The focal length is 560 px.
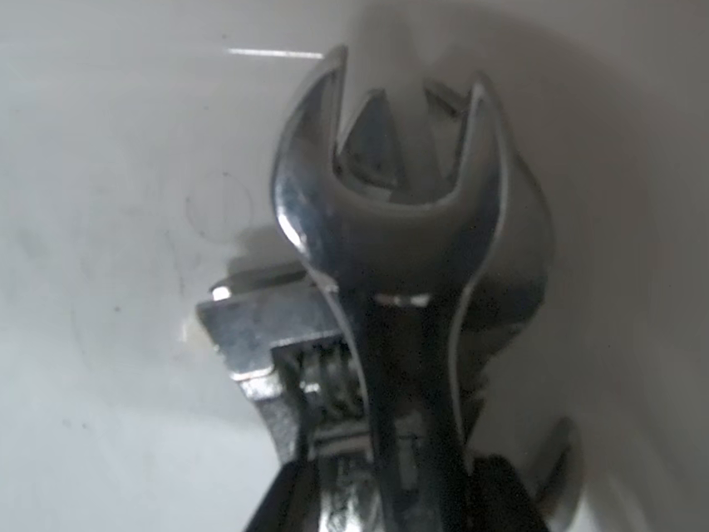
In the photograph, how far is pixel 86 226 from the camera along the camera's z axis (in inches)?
3.83

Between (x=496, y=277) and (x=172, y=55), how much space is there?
0.189 ft

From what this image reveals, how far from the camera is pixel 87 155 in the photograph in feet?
0.301

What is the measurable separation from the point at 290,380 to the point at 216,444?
31 mm

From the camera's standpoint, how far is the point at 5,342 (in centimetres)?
10.7

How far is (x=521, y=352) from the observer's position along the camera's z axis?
4.03 inches

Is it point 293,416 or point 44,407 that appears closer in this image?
point 293,416

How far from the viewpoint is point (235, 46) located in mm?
82

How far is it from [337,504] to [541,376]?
0.041m

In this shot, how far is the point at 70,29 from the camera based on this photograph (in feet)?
0.268

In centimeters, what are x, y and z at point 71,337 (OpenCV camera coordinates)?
(-5.2, 1.1, 10.6)

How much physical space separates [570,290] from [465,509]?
0.132ft

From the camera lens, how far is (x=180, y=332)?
10.5 centimetres

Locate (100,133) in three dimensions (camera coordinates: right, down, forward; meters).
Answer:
(-0.041, -0.021, 0.090)

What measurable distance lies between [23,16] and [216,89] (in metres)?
0.030

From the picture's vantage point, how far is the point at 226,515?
0.385 feet

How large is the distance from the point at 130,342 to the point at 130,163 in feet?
0.105

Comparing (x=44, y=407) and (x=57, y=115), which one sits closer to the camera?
(x=57, y=115)

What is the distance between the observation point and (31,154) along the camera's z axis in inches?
3.61

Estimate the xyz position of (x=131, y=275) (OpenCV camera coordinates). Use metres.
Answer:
(-0.039, 0.001, 0.101)

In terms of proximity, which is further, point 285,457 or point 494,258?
point 285,457
